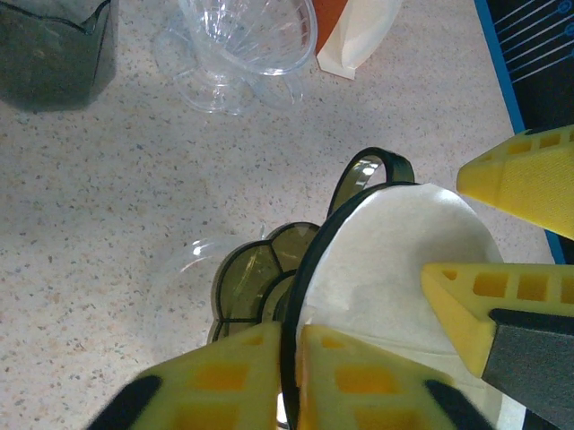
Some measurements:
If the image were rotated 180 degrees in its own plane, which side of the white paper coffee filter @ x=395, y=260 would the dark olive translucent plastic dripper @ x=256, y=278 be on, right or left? right
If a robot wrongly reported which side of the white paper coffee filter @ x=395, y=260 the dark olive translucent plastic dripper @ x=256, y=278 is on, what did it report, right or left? right
